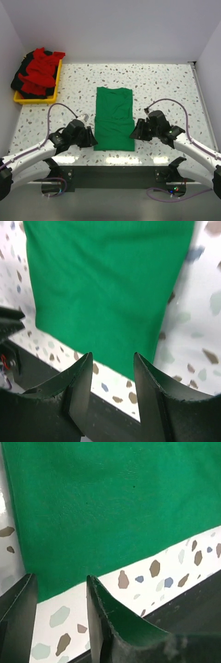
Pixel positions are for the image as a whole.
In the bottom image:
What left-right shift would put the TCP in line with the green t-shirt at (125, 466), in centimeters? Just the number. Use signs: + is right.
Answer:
+4.4
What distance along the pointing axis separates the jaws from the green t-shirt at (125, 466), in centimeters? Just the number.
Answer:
8.0
